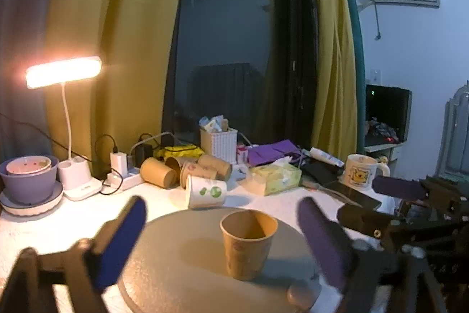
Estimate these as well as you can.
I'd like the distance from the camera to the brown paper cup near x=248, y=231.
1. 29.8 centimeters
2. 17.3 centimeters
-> 1. 29.8 centimeters
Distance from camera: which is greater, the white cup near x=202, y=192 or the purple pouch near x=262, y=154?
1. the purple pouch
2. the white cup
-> 1. the purple pouch
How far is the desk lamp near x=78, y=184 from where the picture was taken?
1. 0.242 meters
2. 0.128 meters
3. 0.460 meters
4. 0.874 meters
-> 3. 0.460 meters
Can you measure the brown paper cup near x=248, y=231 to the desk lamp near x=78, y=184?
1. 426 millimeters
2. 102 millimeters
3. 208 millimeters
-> 1. 426 millimeters
